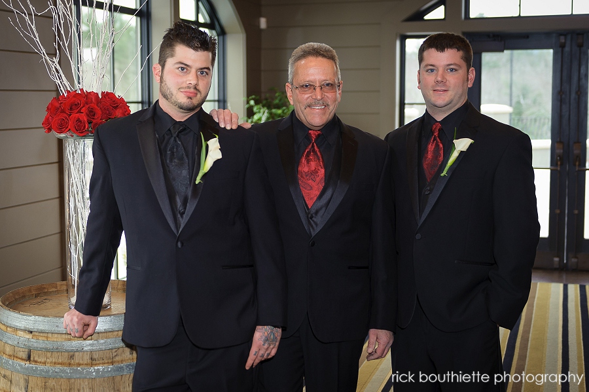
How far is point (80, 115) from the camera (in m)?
2.189
